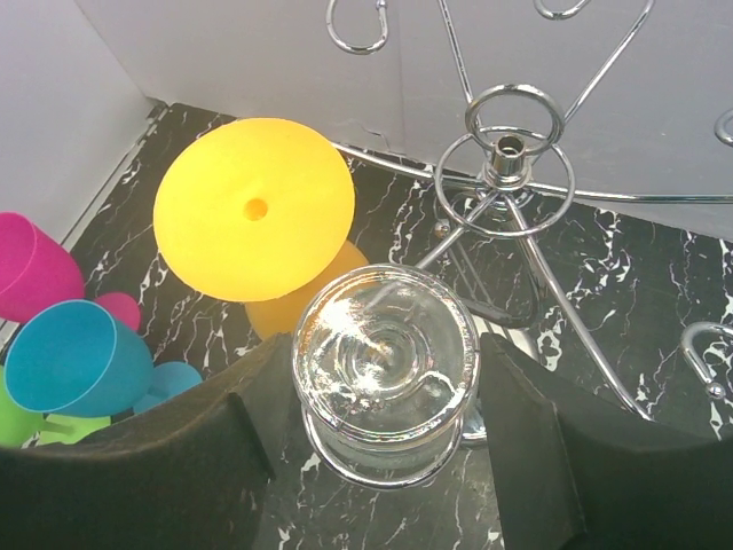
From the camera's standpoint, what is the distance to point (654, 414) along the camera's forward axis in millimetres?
446

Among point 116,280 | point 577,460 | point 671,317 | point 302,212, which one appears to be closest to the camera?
point 577,460

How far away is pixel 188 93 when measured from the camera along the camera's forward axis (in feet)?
2.23

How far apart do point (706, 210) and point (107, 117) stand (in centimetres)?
74.6

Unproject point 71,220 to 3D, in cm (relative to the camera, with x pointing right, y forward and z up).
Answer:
(-39.6, 68.7, 7.3)

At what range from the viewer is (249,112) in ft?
2.18

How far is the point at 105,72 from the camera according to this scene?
670 millimetres

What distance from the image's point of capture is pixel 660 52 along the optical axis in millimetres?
374

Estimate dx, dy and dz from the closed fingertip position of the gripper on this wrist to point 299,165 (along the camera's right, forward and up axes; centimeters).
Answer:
(-3.2, 4.4, 6.2)

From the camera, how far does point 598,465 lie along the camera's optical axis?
0.197ft

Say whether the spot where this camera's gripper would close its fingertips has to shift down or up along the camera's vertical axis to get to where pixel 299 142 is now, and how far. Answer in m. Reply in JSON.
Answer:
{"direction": "up", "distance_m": 0.072}

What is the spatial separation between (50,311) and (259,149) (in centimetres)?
29.0

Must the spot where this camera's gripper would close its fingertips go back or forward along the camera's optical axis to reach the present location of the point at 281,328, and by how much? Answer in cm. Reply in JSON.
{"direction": "forward", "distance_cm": 11.5}

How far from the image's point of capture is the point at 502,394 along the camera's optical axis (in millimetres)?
113

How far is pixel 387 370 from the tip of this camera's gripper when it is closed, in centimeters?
0.8

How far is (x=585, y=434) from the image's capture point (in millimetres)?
69

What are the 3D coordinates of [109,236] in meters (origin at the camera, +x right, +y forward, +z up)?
(-0.311, 0.618, 0.046)

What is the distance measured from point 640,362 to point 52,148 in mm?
719

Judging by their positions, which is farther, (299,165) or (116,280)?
(116,280)

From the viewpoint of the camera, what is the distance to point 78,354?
0.43 meters

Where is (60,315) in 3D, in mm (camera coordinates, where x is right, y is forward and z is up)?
(-239, 398, -32)

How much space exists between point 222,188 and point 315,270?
5.1 cm

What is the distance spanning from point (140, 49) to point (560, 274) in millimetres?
579

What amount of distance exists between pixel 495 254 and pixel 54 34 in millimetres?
566

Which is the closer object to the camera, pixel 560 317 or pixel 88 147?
pixel 560 317

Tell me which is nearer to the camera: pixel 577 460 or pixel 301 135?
pixel 577 460

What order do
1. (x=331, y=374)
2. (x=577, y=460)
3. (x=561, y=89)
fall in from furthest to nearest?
(x=561, y=89) > (x=331, y=374) > (x=577, y=460)
